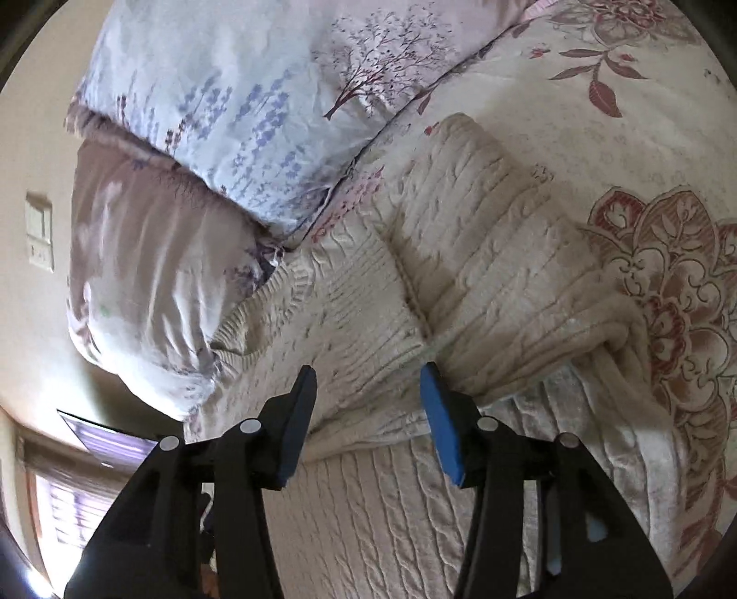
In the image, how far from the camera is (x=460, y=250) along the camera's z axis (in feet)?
0.388

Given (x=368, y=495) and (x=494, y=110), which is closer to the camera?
(x=368, y=495)

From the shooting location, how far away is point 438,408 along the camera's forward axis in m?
0.088

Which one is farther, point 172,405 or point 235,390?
point 172,405

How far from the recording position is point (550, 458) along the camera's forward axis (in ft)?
0.193

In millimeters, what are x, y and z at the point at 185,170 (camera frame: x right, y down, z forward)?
(-209, -146, 249)

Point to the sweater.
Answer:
[461, 277]

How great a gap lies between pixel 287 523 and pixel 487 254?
21.9 centimetres

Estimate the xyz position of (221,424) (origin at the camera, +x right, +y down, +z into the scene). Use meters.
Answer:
(-0.190, 0.164, 0.303)

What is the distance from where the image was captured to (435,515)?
9.4cm

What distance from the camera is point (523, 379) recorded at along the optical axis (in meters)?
0.081

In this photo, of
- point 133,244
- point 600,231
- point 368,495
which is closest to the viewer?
point 600,231

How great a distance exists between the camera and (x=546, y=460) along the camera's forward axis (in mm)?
59

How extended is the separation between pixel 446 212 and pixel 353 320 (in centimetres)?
8.0

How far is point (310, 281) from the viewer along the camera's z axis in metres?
0.229

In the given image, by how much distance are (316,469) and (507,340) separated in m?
0.139

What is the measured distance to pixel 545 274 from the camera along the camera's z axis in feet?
0.267

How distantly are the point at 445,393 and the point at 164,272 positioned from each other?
0.330 m
